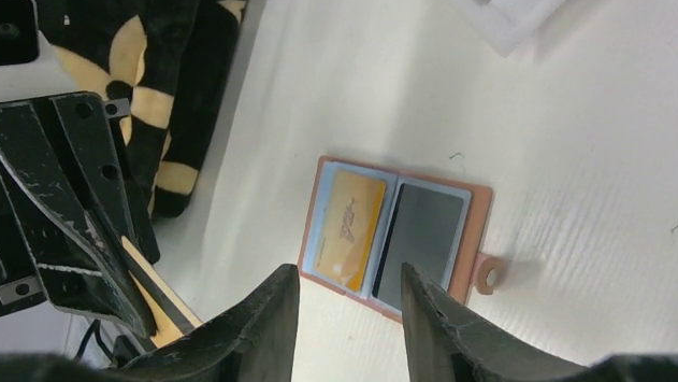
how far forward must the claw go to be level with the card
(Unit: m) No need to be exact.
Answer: 0.16
